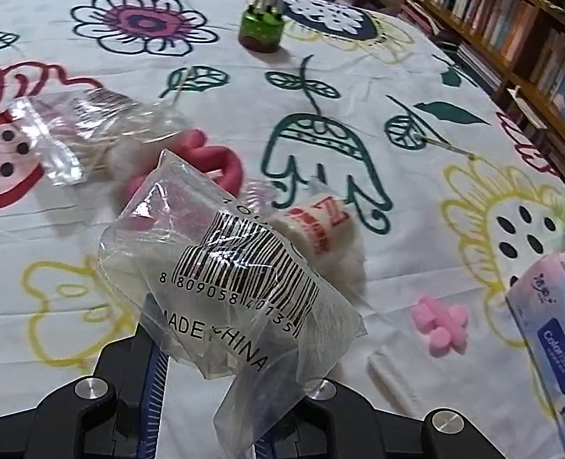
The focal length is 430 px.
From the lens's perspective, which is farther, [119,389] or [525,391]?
[525,391]

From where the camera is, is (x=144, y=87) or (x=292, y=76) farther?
(x=292, y=76)

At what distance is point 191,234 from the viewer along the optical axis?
0.087m

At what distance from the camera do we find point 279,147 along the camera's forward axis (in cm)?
30.2

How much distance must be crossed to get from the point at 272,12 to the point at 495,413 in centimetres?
39.3

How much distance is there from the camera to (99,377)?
7.9cm

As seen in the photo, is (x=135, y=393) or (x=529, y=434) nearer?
(x=135, y=393)

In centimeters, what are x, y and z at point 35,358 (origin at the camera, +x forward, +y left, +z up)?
(16.0, 10.6, -6.0)

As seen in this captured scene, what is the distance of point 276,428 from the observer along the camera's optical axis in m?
0.074

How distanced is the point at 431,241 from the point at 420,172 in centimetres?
7.5

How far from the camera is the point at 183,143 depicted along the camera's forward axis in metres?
0.225

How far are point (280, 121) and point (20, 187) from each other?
7.65 inches

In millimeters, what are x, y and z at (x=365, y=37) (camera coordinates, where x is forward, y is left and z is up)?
(505, -114, 240)

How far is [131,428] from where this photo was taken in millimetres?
69

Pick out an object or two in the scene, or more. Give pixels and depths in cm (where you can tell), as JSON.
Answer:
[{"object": "white roll", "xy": [322, 214], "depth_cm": 21.9}, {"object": "pink flower-shaped sponge", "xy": [439, 324], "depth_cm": 23.8}, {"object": "clear plastic bag", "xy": [236, 280]}, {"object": "pink foam ring", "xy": [215, 158]}]

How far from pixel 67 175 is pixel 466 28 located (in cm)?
160.2

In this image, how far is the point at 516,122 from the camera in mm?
1197

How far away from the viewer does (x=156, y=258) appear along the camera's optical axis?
8.4cm
